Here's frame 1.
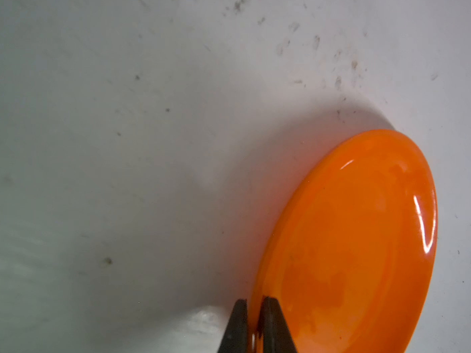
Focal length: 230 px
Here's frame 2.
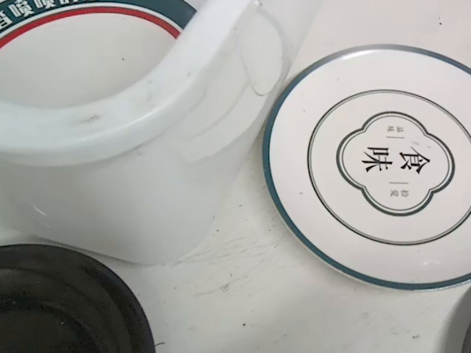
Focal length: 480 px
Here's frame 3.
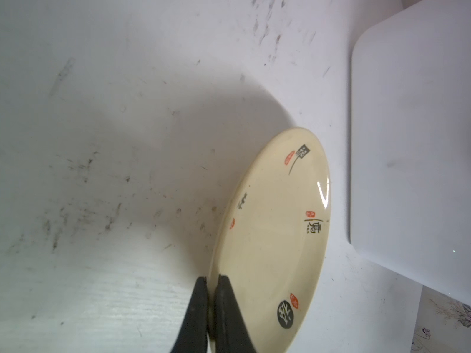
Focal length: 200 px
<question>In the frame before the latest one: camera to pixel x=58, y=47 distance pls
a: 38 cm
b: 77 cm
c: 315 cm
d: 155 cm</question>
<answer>a</answer>
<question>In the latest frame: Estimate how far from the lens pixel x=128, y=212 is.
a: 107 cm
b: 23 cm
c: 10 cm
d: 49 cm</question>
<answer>c</answer>
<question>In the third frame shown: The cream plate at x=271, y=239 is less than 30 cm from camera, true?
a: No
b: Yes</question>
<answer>b</answer>
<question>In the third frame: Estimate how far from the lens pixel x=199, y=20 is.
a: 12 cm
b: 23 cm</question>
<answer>a</answer>
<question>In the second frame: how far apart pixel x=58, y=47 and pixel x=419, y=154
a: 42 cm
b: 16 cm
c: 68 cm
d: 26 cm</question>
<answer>d</answer>
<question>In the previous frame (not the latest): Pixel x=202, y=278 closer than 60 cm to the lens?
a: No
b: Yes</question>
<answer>b</answer>
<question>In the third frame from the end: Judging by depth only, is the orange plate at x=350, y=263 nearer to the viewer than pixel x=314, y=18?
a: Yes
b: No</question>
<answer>b</answer>
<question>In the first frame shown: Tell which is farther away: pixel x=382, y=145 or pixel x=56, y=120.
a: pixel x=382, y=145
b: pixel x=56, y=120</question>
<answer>a</answer>
